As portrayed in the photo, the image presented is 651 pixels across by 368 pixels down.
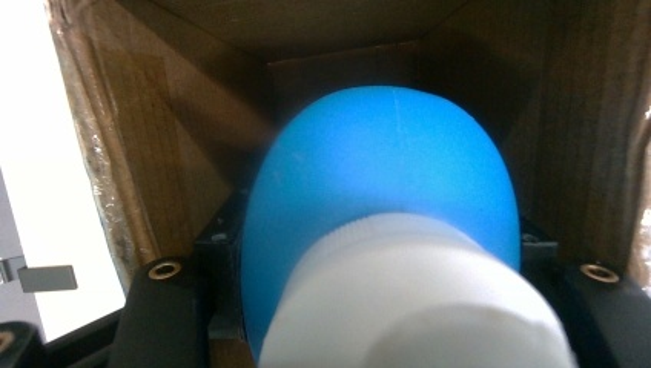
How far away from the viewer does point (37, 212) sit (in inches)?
9.69

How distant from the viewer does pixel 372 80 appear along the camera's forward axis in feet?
0.673

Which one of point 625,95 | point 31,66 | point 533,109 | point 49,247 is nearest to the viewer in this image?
point 625,95

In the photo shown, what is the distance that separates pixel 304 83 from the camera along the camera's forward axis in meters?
0.206

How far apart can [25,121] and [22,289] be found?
0.449 feet

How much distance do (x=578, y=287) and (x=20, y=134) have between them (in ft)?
1.050

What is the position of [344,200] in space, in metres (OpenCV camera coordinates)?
(0.004, 0.003, 0.069)

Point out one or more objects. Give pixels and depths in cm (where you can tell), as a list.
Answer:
- blue bottle [384,200]: 6.9 cm
- white cap [415,299]

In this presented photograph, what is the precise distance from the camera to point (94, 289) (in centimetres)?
25.8

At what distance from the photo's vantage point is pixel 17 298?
0.268m

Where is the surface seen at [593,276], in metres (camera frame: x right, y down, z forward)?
(0.054, 0.019, 0.066)

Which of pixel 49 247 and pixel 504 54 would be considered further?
pixel 49 247

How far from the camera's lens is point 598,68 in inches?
2.82

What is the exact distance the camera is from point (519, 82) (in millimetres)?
92

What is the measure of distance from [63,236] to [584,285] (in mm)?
310

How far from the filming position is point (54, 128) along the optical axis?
233 millimetres

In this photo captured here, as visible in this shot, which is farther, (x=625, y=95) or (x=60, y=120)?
(x=60, y=120)

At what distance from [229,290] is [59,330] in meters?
0.287
